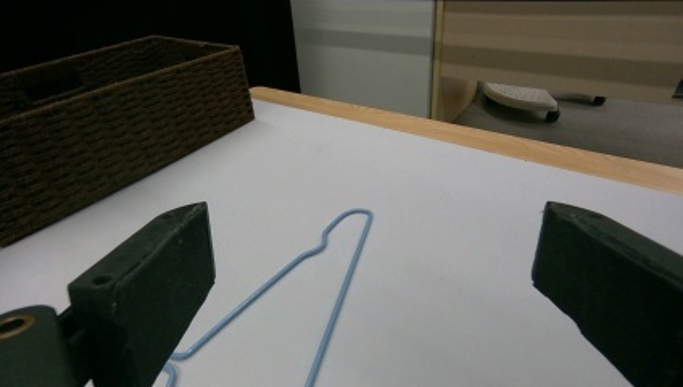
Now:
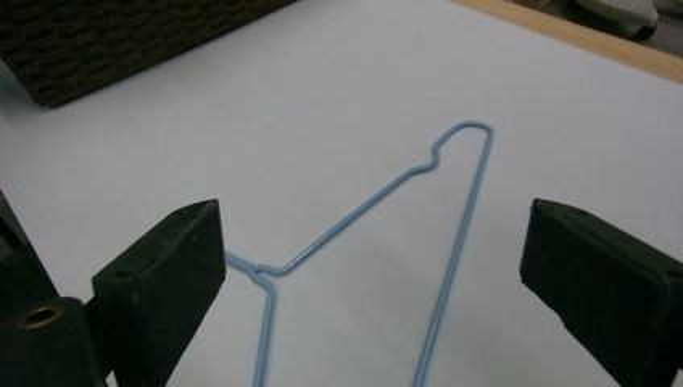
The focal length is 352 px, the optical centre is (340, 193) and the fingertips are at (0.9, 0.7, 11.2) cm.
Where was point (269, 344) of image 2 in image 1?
out of view
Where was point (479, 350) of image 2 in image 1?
out of view
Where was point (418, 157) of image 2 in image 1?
[309, 242]
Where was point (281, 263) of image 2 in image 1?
[185, 348]
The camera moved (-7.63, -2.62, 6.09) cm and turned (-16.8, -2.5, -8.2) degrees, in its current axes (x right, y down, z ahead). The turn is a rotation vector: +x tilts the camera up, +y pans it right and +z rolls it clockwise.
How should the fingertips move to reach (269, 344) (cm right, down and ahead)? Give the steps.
Same point in image 1: out of view, so can't triangulate
Estimated depth ≈ 19.8 cm
Right of the camera ≈ -4.1 cm
Down from the camera ≈ 8.6 cm
From the fingertips = (right, down, depth) - fingertips = (-4.1, 8.6, 19.8) - (0.9, 0.7, 11.2) = (-5.0, 7.9, 8.6) cm
Would the fingertips close on that exact spot? no
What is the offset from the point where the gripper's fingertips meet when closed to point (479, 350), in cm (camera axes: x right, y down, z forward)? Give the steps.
Same point in image 1: out of view, so can't triangulate
Estimated depth ≈ 19.3 cm
Right of the camera = (x - centre x) · depth / focal length = (479 - 340) · 19.3 / 352 = 7.6 cm
Down from the camera = (y - centre y) · depth / focal length = (350 - 193) · 19.3 / 352 = 8.6 cm
From the fingertips = (right, down, depth) - fingertips = (7.6, 8.6, 19.3) - (0.9, 0.7, 11.2) = (6.7, 7.9, 8.1) cm
Would the fingertips close on that exact spot? no
